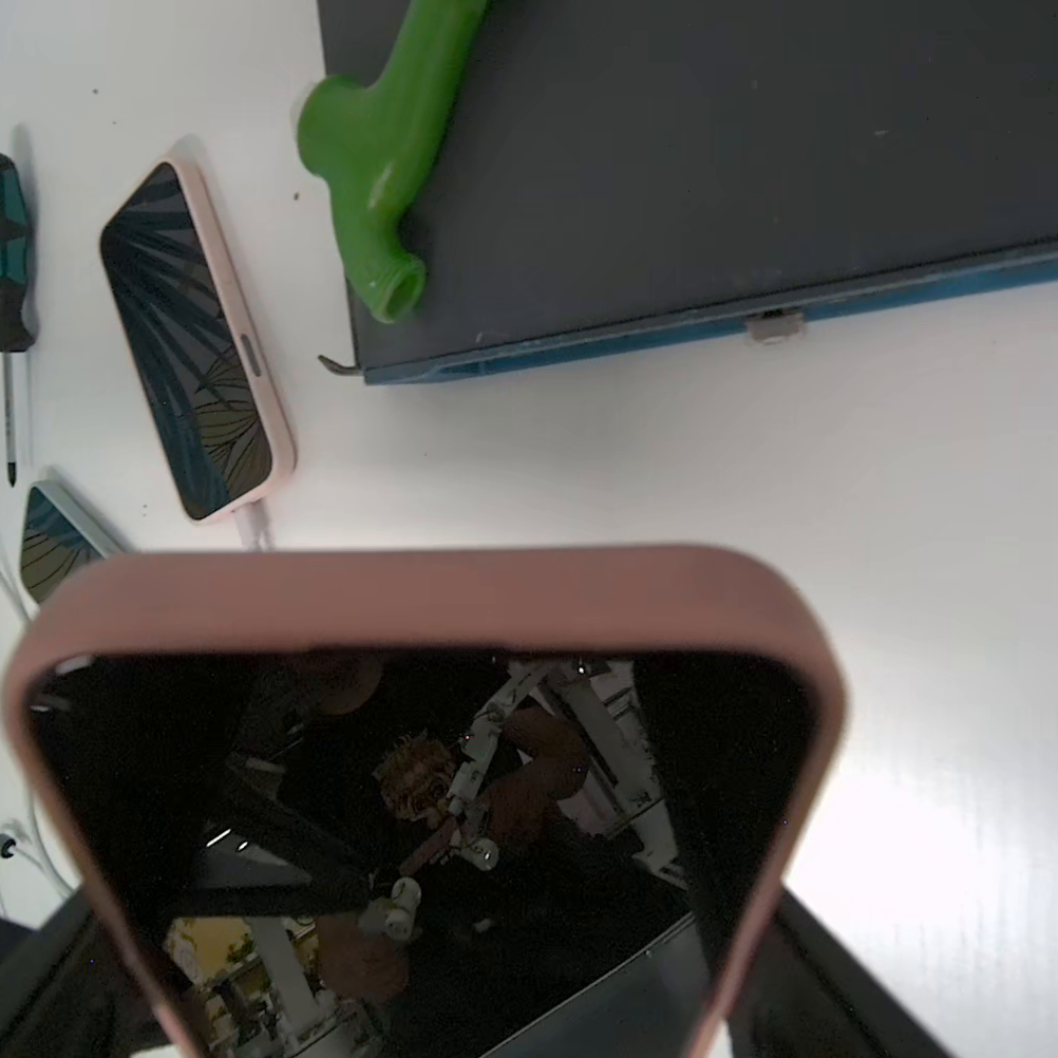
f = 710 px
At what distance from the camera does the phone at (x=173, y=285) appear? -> About 33.3 cm from the camera.
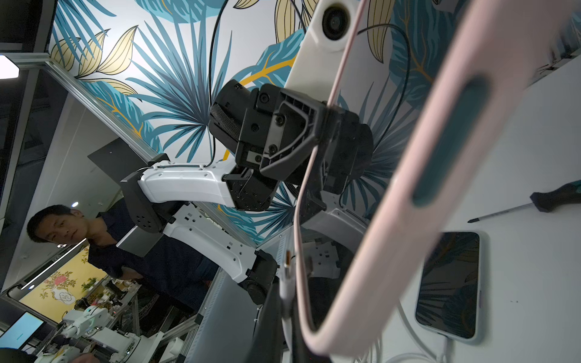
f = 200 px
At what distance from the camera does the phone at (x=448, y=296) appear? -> About 28.6 cm from the camera.
